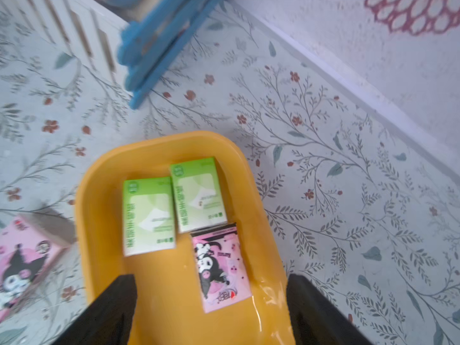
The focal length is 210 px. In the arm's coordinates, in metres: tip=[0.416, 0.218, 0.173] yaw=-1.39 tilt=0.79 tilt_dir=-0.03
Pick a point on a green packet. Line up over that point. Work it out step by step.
Green packet: at (148, 214)
Where the gripper would land: (182, 259)
Gap right in the image: about -0.040 m
Gap up in the image: about 0.044 m
Image right, in the arm's axes = (cos(yaw), sin(yaw)) = (cos(-1.39), sin(-1.39)) = (0.180, -0.984)
Image up, in the arm's axes = (-sin(yaw), cos(yaw)) = (0.984, 0.180)
Move = gap right * image right + gap up * image up = -0.040 * (0.180, -0.984) + 0.044 * (0.984, 0.180) = (0.036, 0.047) m
Target = tip + move = (0.416, 0.218) + (0.036, 0.047) = (0.452, 0.265) m
Distance to move = sqrt(0.036^2 + 0.047^2) = 0.059 m
Already lined up (within 0.02 m)? 0.059 >= 0.02, so no
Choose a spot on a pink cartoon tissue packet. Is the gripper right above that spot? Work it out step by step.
Pink cartoon tissue packet: at (4, 273)
Where the gripper would land: (182, 259)
Gap right in the image: about -0.159 m
Gap up in the image: about -0.009 m
Image right, in the arm's axes = (cos(yaw), sin(yaw)) = (cos(-1.39), sin(-1.39)) = (0.180, -0.984)
Image up, in the arm's axes = (-sin(yaw), cos(yaw)) = (0.984, 0.180)
Move = gap right * image right + gap up * image up = -0.159 * (0.180, -0.984) + (-0.009) * (0.984, 0.180) = (-0.037, 0.155) m
Target = tip + move = (0.416, 0.218) + (-0.037, 0.155) = (0.379, 0.373) m
Distance to move = sqrt((-0.037)^2 + 0.155^2) = 0.159 m
Lined up (within 0.02 m)? 0.159 >= 0.02, so no
